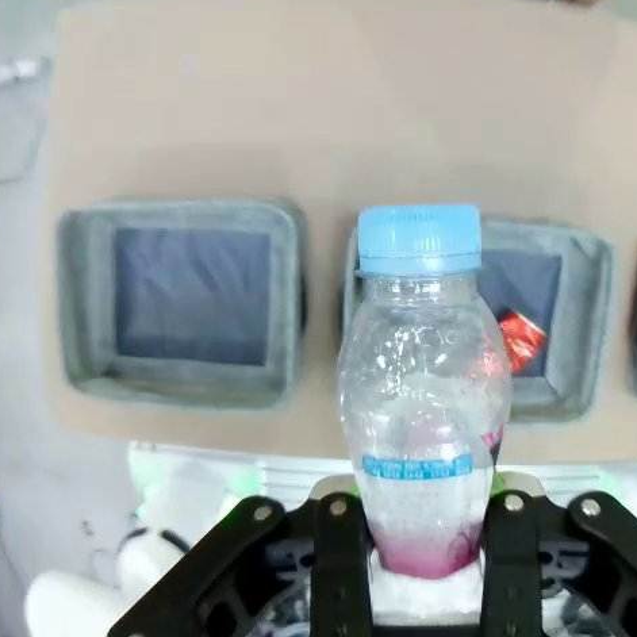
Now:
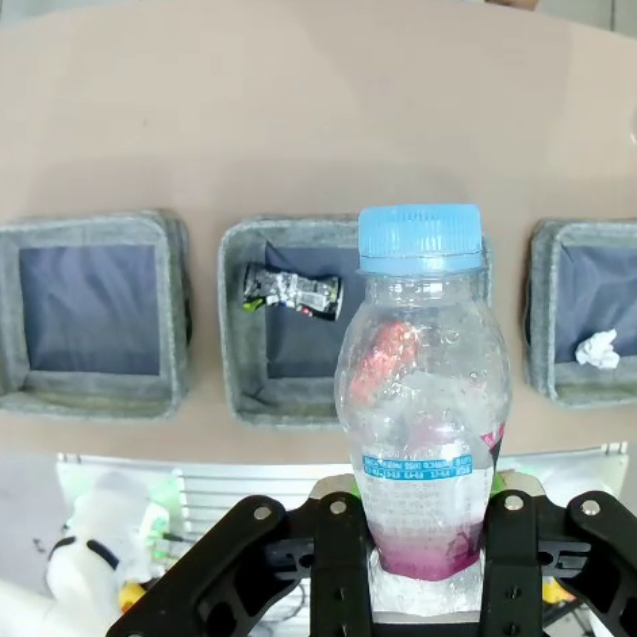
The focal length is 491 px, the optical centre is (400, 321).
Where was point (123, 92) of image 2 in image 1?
[238, 73]
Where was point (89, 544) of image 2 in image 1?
[164, 535]
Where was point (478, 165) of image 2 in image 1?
[598, 172]
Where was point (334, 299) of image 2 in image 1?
hidden
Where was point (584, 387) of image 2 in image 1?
out of view
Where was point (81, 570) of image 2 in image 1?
[155, 561]
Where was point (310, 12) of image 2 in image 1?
[436, 6]
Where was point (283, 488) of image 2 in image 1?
hidden
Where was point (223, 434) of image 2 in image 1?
[326, 430]
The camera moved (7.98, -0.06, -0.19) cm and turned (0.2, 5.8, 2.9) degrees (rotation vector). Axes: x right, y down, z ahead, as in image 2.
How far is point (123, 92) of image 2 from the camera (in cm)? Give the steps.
Same point in image 1: (238, 73)
Lens distortion: too large to triangulate
Estimated depth ≈ 47.7 cm
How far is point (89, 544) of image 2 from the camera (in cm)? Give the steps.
Same point in image 1: (164, 535)
Lens distortion: too large to triangulate
Estimated depth ≈ 54.9 cm
